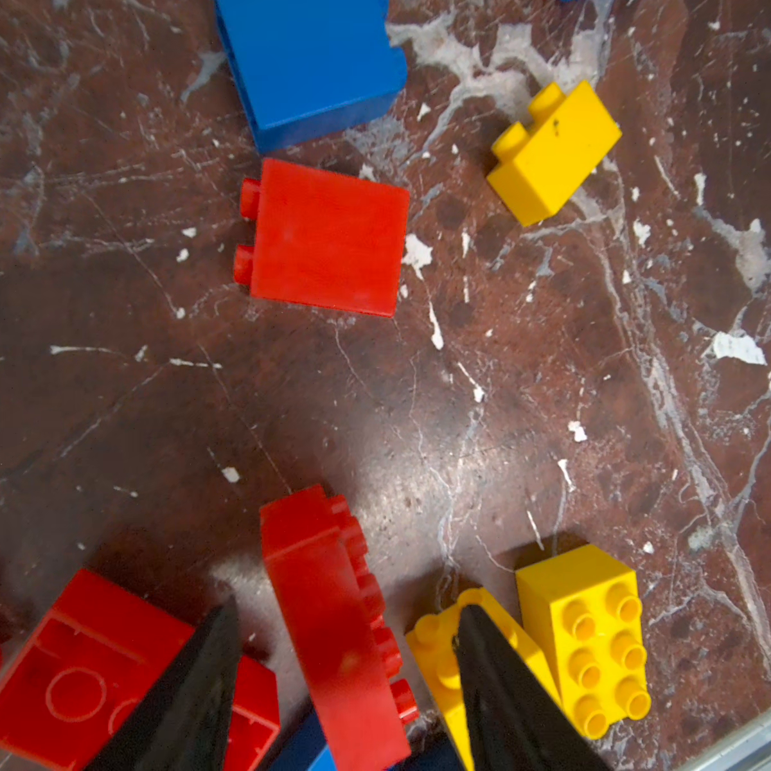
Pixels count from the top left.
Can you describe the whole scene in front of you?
Red, yellow and blue plastic toy bricks are scattered over a dark reddish-brown surface with pale veins and white marks. Most of the bricks lie near the top and bottom of the view, with a shiny patch of light near the middle. Two dark gripper fingers reach in from the bottom edge.

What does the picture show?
It shows colourful plastic toy bricks spread out on a brown, marble-like surface, with two dark gripper fingers at the bottom.

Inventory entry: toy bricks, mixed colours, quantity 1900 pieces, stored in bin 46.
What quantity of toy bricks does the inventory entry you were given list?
1900 pieces

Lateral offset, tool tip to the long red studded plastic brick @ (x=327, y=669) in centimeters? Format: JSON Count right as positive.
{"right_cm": -0.4}

